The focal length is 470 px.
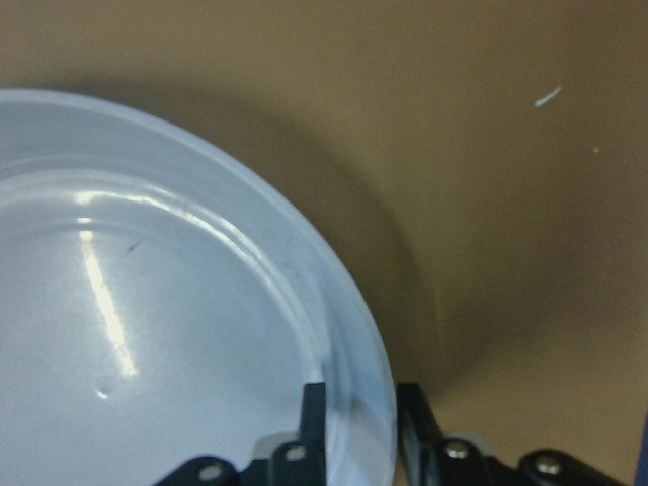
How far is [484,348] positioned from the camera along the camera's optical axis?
0.512 ft

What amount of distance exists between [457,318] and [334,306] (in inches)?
1.61

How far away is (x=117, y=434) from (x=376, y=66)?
15.0cm

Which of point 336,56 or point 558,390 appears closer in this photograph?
point 336,56

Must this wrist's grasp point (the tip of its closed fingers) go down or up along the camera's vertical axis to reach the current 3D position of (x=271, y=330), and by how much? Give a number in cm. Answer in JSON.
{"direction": "up", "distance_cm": 2.9}

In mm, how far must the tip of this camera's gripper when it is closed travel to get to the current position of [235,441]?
45

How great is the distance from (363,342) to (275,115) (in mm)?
74

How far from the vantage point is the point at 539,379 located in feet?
0.52

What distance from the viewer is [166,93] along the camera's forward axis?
13.9 cm

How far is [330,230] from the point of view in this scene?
0.15 metres

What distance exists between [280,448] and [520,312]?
0.09 meters

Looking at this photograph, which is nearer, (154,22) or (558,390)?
(154,22)

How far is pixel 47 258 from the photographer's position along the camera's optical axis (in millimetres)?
149

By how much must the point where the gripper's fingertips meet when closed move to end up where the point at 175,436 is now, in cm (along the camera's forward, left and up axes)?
(0.4, 6.4, -1.0)

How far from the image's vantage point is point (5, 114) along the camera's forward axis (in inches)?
5.07

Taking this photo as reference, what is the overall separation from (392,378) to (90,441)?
11.0cm

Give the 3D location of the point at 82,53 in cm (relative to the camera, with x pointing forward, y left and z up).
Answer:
(13.7, 7.1, 5.5)

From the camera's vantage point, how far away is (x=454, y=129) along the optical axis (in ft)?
0.45

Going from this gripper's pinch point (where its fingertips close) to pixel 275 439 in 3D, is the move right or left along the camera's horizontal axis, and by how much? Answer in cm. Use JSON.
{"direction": "left", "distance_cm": 2.5}

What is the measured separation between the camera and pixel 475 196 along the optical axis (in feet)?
0.47

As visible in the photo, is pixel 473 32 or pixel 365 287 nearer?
pixel 473 32

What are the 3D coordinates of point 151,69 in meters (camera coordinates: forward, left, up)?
(0.137, 0.051, 0.051)

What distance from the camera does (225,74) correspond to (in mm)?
137

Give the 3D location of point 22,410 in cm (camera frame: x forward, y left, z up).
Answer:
(16.4, 10.6, -5.9)

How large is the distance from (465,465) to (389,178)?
80 millimetres
